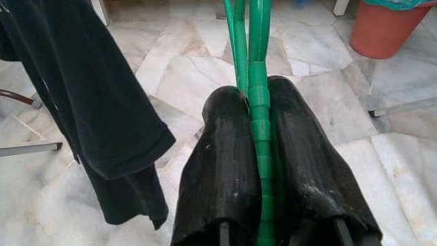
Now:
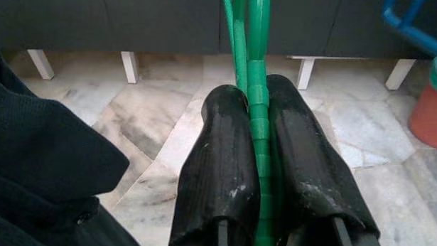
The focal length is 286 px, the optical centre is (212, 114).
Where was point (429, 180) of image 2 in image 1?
[362, 81]
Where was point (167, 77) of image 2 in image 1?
[136, 18]
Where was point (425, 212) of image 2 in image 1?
[356, 104]
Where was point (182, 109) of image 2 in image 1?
[152, 44]
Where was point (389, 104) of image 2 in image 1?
[334, 27]
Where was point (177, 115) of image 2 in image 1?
[147, 49]
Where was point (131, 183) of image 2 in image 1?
hidden
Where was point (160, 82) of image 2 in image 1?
[130, 23]
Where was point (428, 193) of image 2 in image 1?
[360, 90]
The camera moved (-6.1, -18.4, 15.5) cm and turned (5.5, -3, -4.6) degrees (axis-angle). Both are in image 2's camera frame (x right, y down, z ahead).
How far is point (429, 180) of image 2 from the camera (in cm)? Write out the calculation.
Match in image 1: (362, 81)
Lens distortion: small
With the camera's turn undone = (362, 81) rotated by (-5.5, 3, 4.6) degrees = (382, 121)
Parallax in y = 121 − 180 = -59 px
Pixels from centre = 121 − 114 = 7 px
Depth = (focal length × move down − pixels from centre × move ahead) / parallax = (286 × (-18.4) − 7 × 15.5) / (-59) = (-5262.4 − 108.5) / (-59) = -5370.9 / (-59) = 91.0 cm
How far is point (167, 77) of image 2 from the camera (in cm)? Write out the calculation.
Match in image 1: (136, 18)
Lens distortion: small
With the camera's turn undone = (136, 18) rotated by (-5.5, 3, 4.6) degrees = (160, 44)
Parallax in y = 44 − 77 = -33 px
Pixels from centre = 44 − 114 = -70 px
Depth = (focal length × move down − pixels from centre × move ahead) / parallax = (286 × (-18.4) − (-70) × 15.5) / (-33) = (-5262.4 − (-1085)) / (-33) = -4177.4 / (-33) = 126.6 cm
